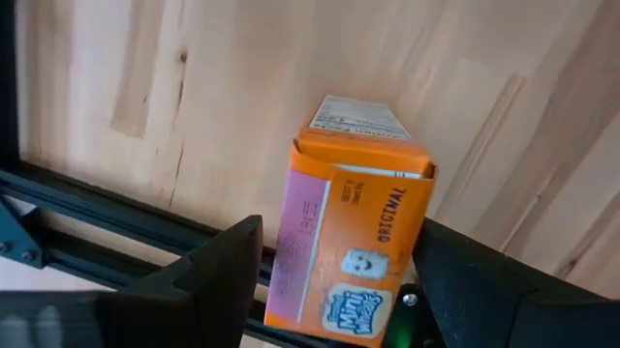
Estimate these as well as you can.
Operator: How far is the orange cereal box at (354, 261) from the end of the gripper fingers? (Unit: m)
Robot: approximately 0.019 m
